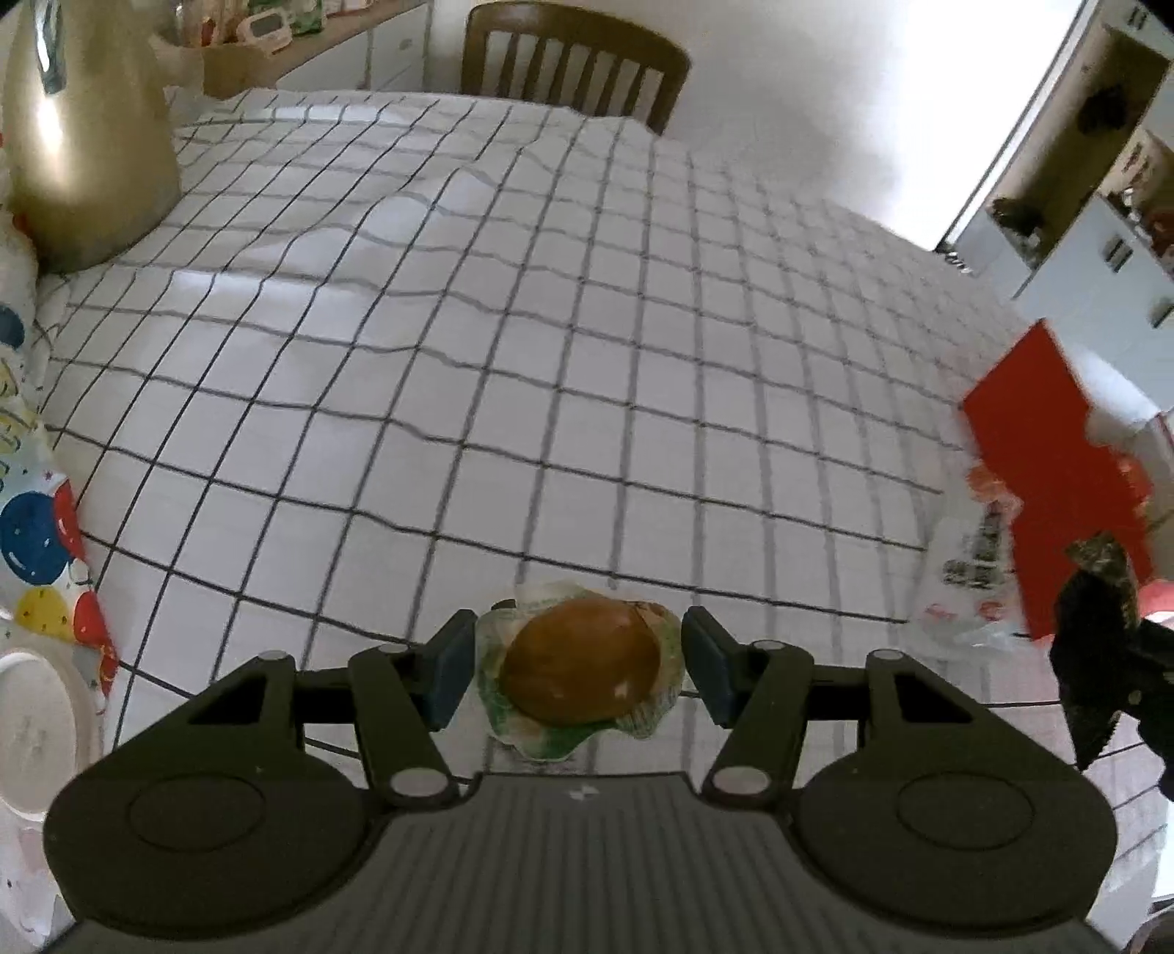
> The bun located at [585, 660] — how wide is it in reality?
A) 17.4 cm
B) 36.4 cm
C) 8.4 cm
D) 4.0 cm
D) 4.0 cm
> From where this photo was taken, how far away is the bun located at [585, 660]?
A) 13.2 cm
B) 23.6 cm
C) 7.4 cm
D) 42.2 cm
A) 13.2 cm
